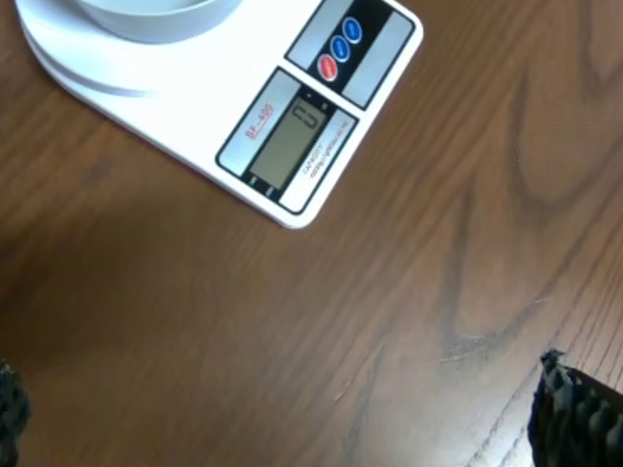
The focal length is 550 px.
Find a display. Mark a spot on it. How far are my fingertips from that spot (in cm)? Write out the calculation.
Where the fingertips would meet: pixel (277, 396), depth ~ 9.5 cm
Display: pixel (303, 121), depth ~ 30.6 cm
Ahead = object depth - fingertip depth = 30.6 - 9.5 = 21.1 cm
Right of the fingertips ~ 1.2 cm
Down from the fingertips ~ -7.9 cm
Straight-line distance = sqrt(ahead**2 + right**2 + down**2) = sqrt(21.1**2 + 1.2**2 + (-7.9)**2) = 22.6 cm
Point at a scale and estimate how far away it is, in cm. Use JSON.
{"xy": [254, 99], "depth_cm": 30.3}
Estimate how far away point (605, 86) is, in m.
0.35
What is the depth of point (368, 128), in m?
0.31
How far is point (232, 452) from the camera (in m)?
0.28
